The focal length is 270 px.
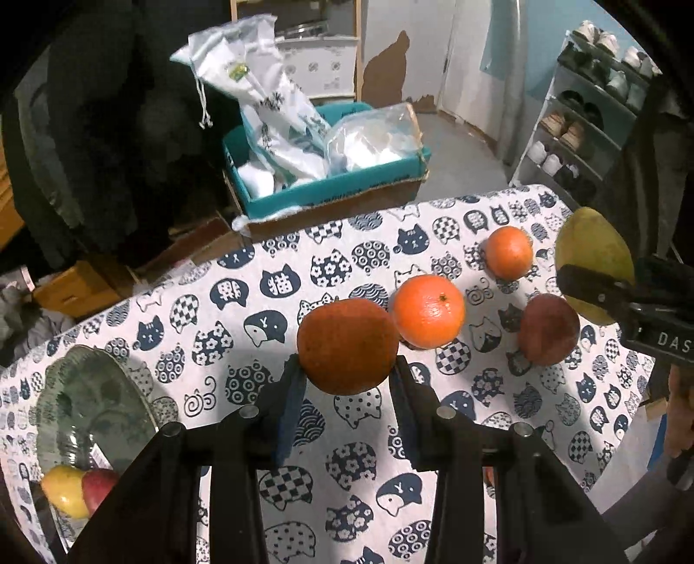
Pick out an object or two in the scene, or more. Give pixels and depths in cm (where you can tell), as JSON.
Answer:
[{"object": "shoe rack", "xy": [577, 130]}, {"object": "glass bowl", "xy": [65, 391]}, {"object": "counter", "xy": [243, 391], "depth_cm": 18.7}, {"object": "small orange", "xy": [347, 345], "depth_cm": 9.8}]

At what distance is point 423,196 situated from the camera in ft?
3.087

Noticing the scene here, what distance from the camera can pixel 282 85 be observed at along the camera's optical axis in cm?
38.8

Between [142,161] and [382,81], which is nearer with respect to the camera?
[142,161]

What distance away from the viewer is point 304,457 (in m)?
0.170

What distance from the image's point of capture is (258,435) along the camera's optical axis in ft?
0.223

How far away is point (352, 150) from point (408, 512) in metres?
0.501

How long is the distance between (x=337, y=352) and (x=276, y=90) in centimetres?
51.0

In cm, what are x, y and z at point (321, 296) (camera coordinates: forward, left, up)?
(25.1, 2.2, -0.4)

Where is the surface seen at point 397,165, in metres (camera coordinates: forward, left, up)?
(0.415, -0.089, 0.219)

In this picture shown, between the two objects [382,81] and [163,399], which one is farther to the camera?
[382,81]

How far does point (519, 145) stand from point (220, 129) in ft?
4.584

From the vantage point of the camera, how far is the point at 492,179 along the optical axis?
3.497ft

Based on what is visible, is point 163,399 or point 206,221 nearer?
point 163,399

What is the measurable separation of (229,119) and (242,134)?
0.150ft

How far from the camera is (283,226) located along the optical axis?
0.409 metres

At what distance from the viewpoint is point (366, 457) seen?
7.03 inches

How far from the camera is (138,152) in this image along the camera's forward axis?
12.86 inches
